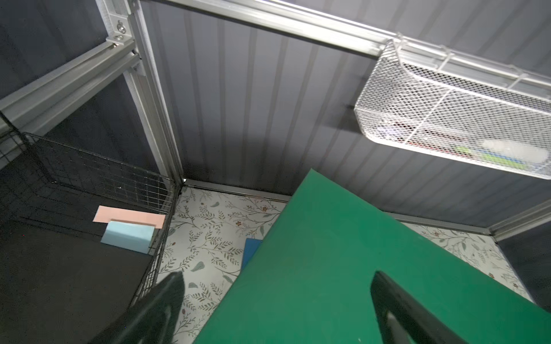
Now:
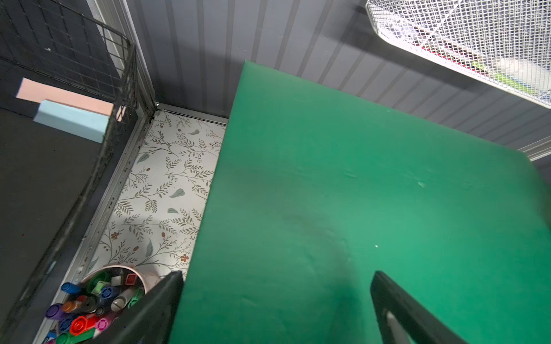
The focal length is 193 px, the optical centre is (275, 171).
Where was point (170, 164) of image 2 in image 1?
[192, 237]
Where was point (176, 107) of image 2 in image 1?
[200, 181]
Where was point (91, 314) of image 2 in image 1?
out of view
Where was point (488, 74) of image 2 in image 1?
[473, 156]
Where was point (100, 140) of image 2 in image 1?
[147, 250]
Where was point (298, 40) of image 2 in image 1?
[302, 129]
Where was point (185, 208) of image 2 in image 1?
[204, 282]
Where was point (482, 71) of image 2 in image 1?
[467, 154]
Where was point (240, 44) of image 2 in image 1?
[254, 135]
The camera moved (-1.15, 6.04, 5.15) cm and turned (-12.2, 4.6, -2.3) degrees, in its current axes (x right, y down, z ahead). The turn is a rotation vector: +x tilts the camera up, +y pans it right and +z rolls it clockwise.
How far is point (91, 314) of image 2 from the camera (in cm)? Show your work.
In image 1: out of view, so can't triangulate
Depth ≈ 22.3 cm
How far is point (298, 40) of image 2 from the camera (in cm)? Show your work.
In image 1: (302, 129)
Lens distortion: small, but non-square pixels can throw off triangulation
Depth ≈ 40.1 cm
